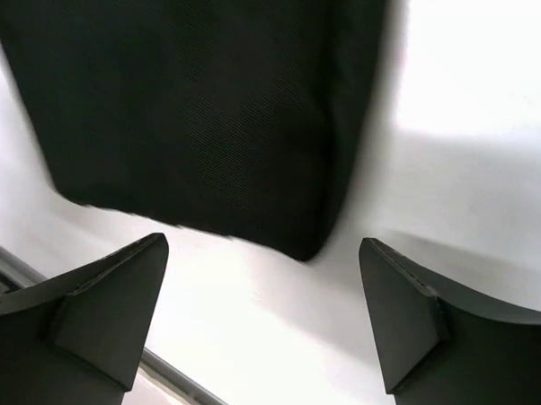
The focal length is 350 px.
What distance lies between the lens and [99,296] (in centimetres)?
9.6

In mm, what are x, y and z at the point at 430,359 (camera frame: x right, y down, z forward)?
(38, 38, 83)

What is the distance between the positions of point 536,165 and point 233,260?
0.18 metres

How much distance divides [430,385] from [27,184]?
43.0 centimetres

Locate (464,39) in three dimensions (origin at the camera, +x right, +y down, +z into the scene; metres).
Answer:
(0.082, -0.069, 0.148)

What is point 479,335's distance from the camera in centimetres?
6.3

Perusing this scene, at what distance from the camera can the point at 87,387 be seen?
0.09 meters

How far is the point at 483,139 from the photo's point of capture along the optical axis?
154 mm

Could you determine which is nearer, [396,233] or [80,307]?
[80,307]

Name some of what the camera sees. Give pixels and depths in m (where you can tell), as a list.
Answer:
- strip (182, 386): 0.345 m
- clothing (196, 103)

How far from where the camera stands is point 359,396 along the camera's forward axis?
8.98 inches

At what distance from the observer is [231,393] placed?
30.4cm

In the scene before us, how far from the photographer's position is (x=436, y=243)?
0.17 m

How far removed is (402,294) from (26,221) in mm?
447

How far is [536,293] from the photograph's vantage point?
15.9 cm

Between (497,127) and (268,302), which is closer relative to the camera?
(497,127)

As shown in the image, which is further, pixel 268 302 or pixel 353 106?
pixel 268 302
